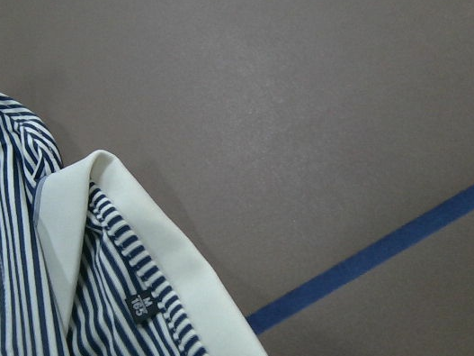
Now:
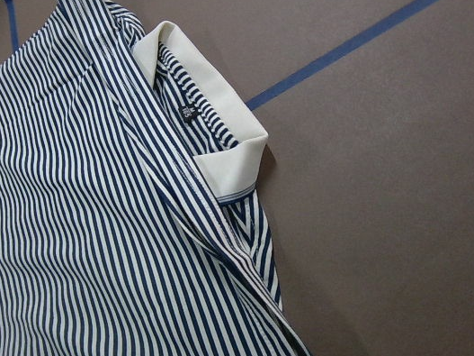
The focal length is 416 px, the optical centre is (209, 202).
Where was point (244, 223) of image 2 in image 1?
out of view
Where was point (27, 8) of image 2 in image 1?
out of view
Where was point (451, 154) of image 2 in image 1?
out of view
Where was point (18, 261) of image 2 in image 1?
out of view
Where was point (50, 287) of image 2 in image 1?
out of view
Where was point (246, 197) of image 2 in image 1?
out of view
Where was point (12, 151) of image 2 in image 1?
out of view
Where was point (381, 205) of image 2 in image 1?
out of view
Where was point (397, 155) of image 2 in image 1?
out of view
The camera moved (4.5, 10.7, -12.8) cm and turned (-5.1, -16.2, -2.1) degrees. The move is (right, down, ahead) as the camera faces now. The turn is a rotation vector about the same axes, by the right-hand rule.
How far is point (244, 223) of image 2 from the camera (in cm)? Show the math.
In image 1: out of view, so can't triangulate
Depth by eye ≈ 28.5 cm
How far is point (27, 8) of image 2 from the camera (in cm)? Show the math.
In image 1: out of view, so can't triangulate
Depth by eye ≈ 50.4 cm
